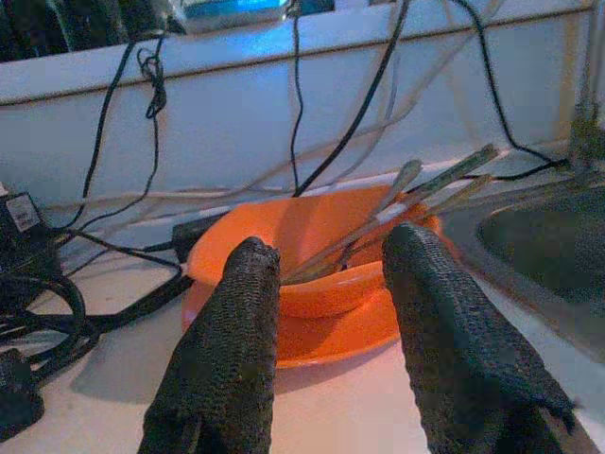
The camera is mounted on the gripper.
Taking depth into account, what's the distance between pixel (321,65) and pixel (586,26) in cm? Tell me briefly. As the crow flies, pixel (321,65) to pixel (586,26) is 32.5 cm.
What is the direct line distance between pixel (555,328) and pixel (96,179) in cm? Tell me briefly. The segment joining pixel (555,328) and pixel (96,179) has a length of 46.8 cm.
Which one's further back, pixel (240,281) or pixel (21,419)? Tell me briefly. Comparing pixel (240,281) with pixel (21,419), the object at greater depth is pixel (21,419).
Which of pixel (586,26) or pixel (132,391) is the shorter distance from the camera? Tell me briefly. For pixel (586,26) versus pixel (132,391), closer to the camera is pixel (132,391).
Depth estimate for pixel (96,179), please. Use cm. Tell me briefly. From where the picture was taken, pixel (96,179) is about 44.5 cm away.
